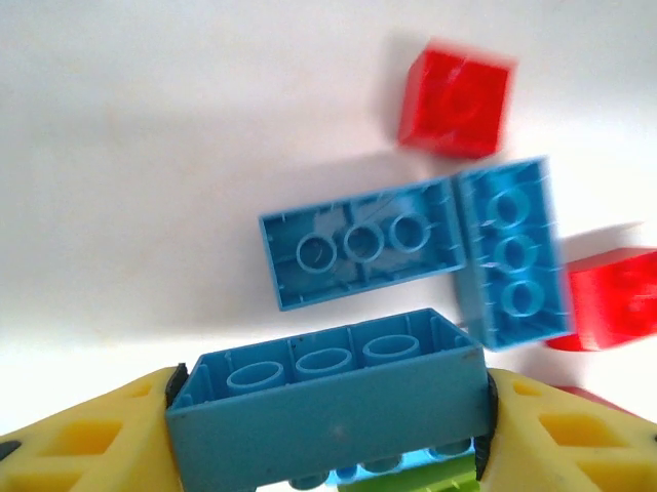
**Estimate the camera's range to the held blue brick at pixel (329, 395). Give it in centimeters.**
7.7 centimeters.

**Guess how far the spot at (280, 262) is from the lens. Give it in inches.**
5.1 inches.

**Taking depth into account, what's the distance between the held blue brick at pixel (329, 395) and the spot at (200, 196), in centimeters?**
9.6 centimeters.

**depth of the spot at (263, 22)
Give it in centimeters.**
14.8 centimeters.

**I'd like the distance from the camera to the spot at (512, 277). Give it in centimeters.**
14.4 centimeters.

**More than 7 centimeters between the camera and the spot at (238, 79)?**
Yes.

